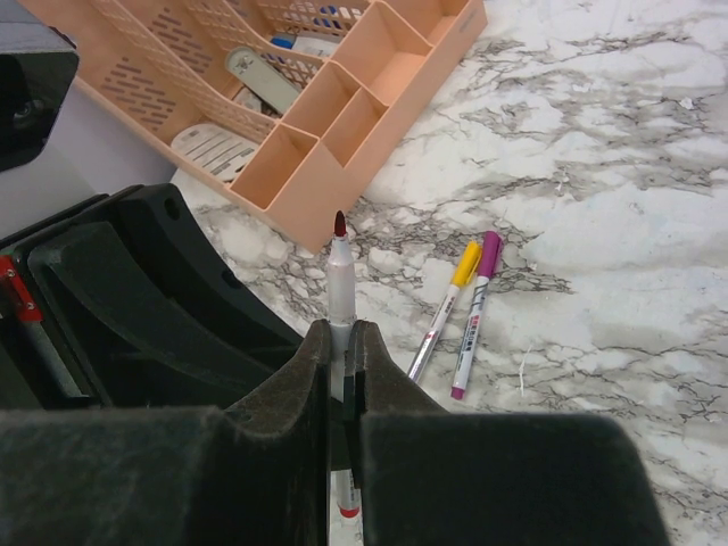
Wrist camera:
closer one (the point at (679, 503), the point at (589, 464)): The point at (589, 464).
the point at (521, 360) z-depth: 0.335 m.
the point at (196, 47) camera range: 0.583 m.
